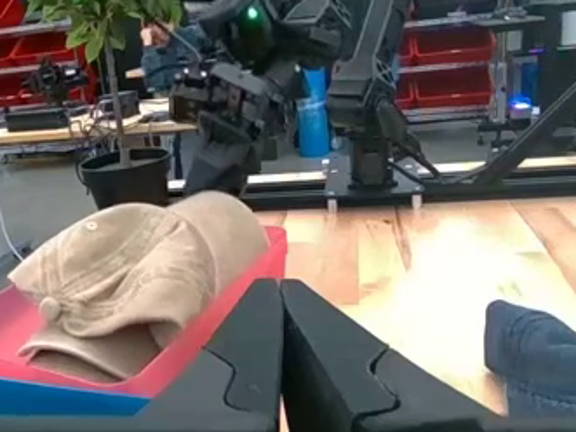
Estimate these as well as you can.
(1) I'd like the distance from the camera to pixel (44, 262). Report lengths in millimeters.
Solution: I'd say 395 mm.
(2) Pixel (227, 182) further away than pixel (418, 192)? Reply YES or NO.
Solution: NO.
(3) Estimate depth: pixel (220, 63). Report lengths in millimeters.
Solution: Maybe 548 mm.
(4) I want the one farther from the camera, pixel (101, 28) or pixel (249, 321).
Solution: Pixel (101, 28) is the more distant one.
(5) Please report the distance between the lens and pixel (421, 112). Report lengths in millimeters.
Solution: I'd estimate 3764 mm.
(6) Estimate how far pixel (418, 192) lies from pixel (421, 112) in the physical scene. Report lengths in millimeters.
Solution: About 3156 mm, straight-line.
